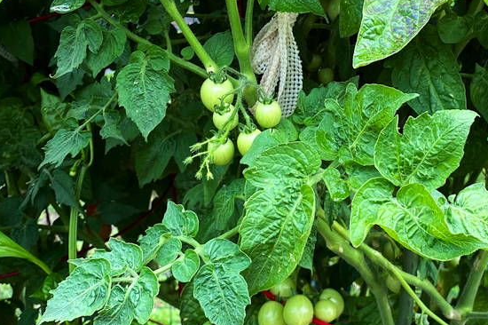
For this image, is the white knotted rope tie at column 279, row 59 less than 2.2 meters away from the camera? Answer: Yes.
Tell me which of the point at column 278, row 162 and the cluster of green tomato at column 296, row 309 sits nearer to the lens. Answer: The point at column 278, row 162.
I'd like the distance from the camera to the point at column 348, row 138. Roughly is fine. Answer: 1.13 meters.
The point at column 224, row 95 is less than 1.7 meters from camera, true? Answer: Yes.
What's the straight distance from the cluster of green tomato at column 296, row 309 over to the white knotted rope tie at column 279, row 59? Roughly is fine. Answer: 0.29 meters.
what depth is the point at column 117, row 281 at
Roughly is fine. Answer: 1.09 meters.
